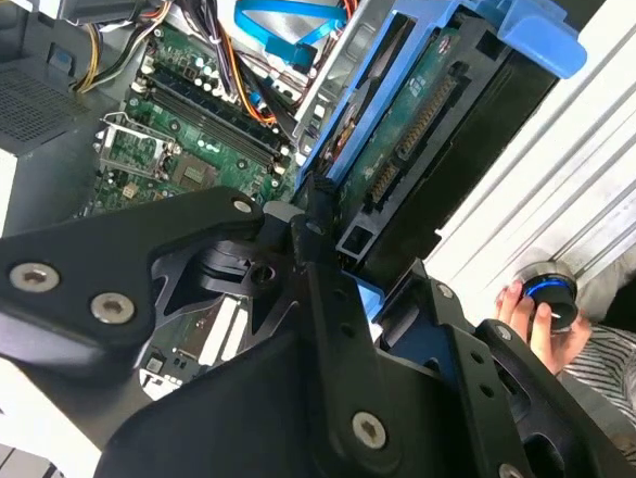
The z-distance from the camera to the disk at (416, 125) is 111 millimeters.
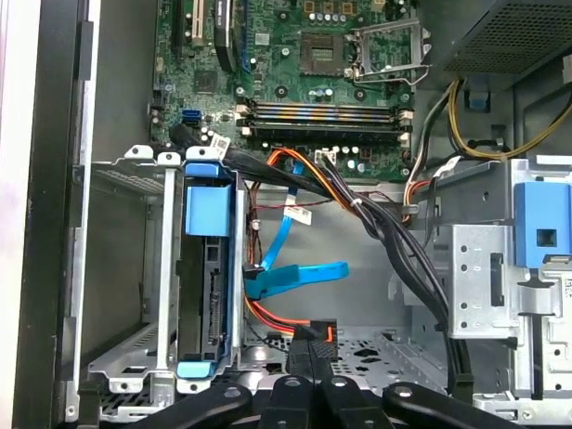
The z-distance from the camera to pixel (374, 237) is 292 millimeters.
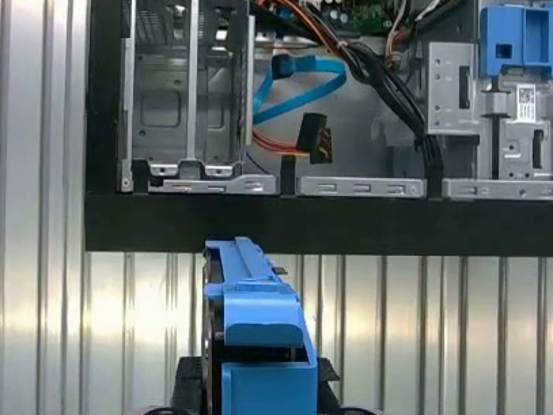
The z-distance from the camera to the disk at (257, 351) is 123 millimeters.
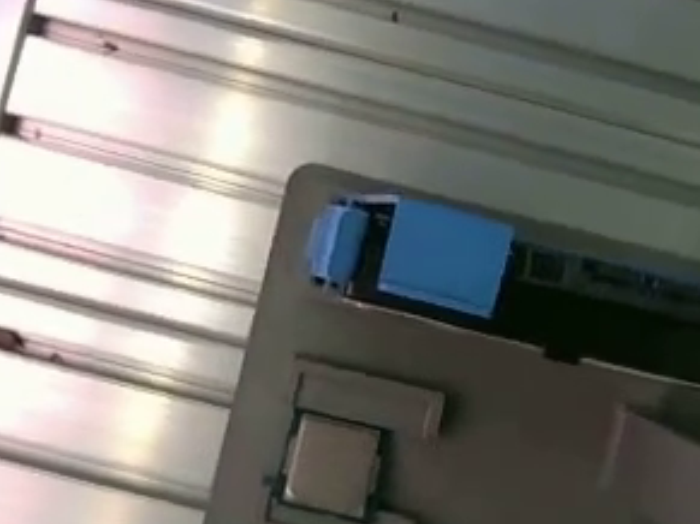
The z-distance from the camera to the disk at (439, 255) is 208 millimeters.
